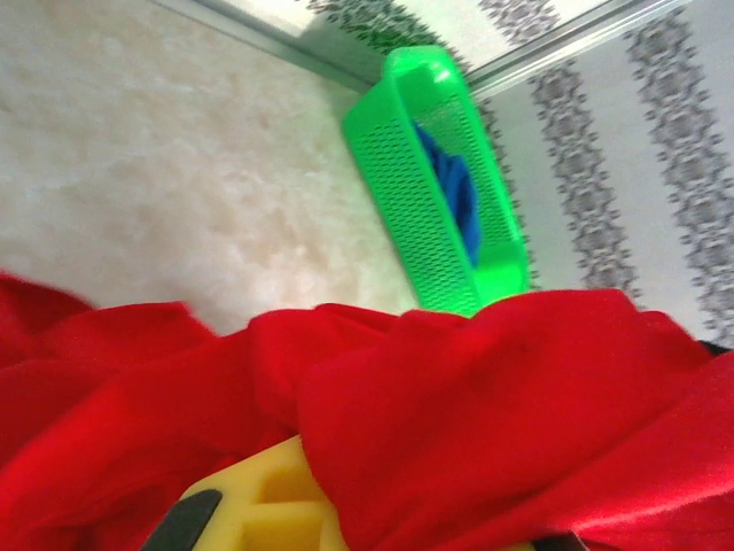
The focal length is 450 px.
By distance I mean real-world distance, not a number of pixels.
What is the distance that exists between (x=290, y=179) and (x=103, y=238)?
0.203 m

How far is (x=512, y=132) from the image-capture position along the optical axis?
73.0 cm

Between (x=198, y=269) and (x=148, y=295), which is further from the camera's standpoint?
(x=198, y=269)

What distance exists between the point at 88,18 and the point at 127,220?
0.149m

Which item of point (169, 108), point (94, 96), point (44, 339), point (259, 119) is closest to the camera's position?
point (44, 339)

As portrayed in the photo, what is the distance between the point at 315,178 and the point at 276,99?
0.292 ft

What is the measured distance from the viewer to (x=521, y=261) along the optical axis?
71.6 cm

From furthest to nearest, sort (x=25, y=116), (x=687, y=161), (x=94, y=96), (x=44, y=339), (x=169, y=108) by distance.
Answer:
(x=687, y=161), (x=169, y=108), (x=94, y=96), (x=25, y=116), (x=44, y=339)

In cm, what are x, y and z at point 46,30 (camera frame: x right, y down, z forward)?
(-20.4, -16.2, 29.0)

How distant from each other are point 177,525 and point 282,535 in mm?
14

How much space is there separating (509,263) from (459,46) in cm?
33.1

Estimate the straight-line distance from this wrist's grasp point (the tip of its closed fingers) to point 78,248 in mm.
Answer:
258

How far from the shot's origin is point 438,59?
2.002ft

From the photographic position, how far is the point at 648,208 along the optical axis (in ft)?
2.075

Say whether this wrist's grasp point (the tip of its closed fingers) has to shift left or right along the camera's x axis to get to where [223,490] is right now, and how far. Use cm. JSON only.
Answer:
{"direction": "left", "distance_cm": 2.0}

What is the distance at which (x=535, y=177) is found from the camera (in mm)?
717

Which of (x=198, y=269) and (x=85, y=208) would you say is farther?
(x=198, y=269)

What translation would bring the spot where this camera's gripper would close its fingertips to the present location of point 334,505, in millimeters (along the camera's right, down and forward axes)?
(-4, -3, -32)

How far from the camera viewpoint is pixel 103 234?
0.291 m

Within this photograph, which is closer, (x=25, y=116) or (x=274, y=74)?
(x=25, y=116)

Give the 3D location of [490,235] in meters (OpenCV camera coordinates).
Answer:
(0.211, -0.070, 0.729)

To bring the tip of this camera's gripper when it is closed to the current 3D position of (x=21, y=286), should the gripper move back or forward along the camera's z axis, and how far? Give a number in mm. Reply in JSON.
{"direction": "forward", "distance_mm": 149}

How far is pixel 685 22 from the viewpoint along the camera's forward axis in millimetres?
589

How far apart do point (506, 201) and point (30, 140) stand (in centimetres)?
61.7

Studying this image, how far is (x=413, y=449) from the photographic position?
0.226ft

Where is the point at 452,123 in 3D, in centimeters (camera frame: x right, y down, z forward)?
(14.0, -23.4, 67.7)

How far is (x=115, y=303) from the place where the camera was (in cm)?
28.7
